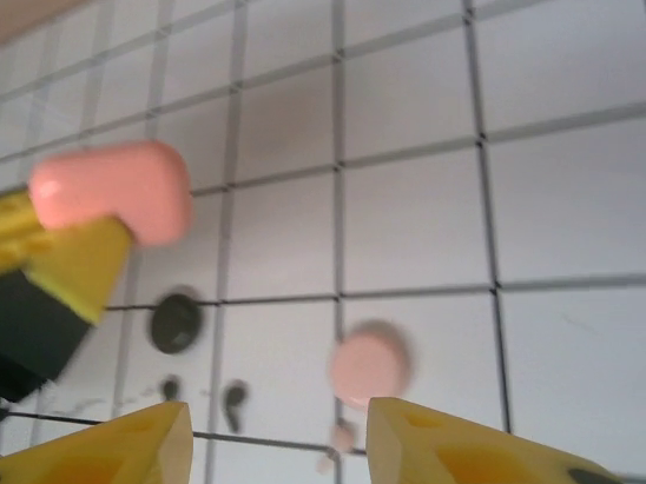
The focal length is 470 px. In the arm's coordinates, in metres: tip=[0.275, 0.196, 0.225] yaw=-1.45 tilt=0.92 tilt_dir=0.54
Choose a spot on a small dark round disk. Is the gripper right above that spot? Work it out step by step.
Small dark round disk: at (176, 323)
Going straight down, the gripper lands at: (454, 419)
Error right in the picture ≈ -0.194 m
Error up in the picture ≈ 0.076 m
Picture right, in the arm's axes = (cos(yaw), sin(yaw)) = (cos(-1.45), sin(-1.45)) = (0.121, -0.993)
Picture up, in the arm's axes = (-sin(yaw), cos(yaw)) = (0.993, 0.121)
Move = error right · picture right + error up · picture up = -0.194 · (0.121, -0.993) + 0.076 · (0.993, 0.121) = (0.052, 0.202) m
New position = tip + move = (0.275, 0.196) + (0.052, 0.202) = (0.327, 0.398) m
Distance to move = √(0.052² + 0.202²) = 0.209 m
Lined up (within 0.02 m)? 0.209 ≥ 0.02, so no
